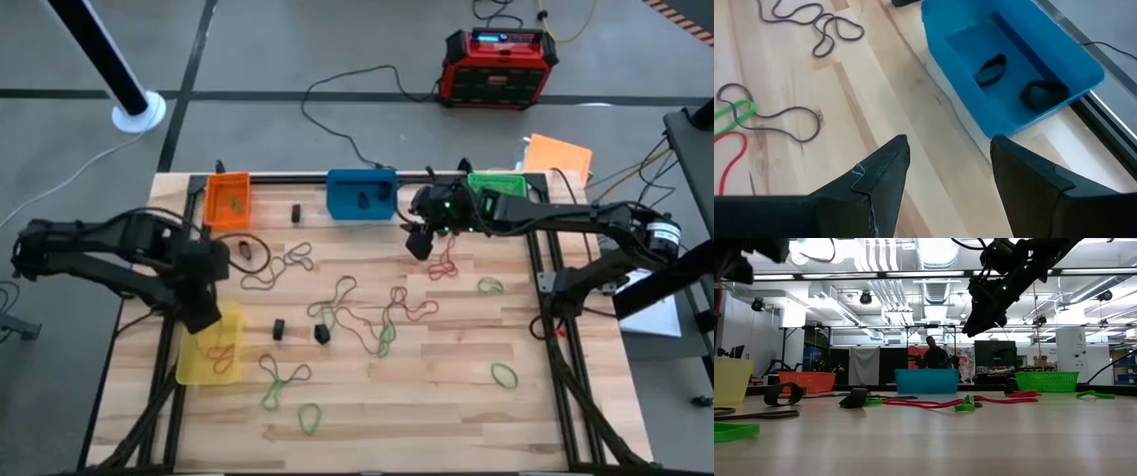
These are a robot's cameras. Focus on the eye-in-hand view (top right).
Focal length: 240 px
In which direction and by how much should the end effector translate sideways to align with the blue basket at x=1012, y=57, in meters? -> 0.099 m right.
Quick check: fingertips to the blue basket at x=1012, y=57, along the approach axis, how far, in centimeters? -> Estimated 22.5 cm.
